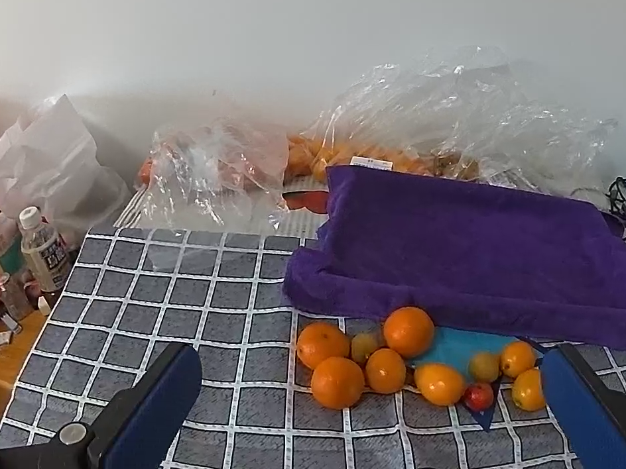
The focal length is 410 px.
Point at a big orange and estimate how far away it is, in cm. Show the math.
Location: (321, 342)
Opposite edges: (296, 352), (344, 333)
Size in pixels = √((344 − 296)² + (352 − 333)²) = 52 px
Real size ≈ 4.0 cm
Depth = focal length × real size ÷ size in pixels = 410 × 4.0 ÷ 52 = 31.5 cm
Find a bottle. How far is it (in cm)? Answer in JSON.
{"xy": [45, 252], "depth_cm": 40.1}
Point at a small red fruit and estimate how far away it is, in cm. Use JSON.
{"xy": [479, 395], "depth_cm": 28.4}
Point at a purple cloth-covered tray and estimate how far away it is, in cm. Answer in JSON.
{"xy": [487, 258], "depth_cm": 43.8}
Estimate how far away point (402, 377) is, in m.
0.295
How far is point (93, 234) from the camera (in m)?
0.387
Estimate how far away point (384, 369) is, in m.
0.293
